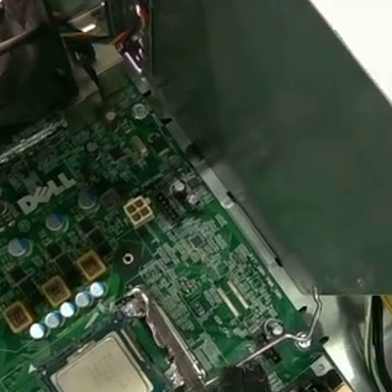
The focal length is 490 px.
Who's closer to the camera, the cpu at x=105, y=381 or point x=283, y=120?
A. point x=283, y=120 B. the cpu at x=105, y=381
A
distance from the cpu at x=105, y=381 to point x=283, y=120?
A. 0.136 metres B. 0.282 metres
A
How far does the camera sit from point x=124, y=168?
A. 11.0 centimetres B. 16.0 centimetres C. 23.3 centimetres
C
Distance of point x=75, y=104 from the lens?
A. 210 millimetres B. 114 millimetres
A
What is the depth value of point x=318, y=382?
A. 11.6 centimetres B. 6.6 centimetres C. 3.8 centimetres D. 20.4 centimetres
D
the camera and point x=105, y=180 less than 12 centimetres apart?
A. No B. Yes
A
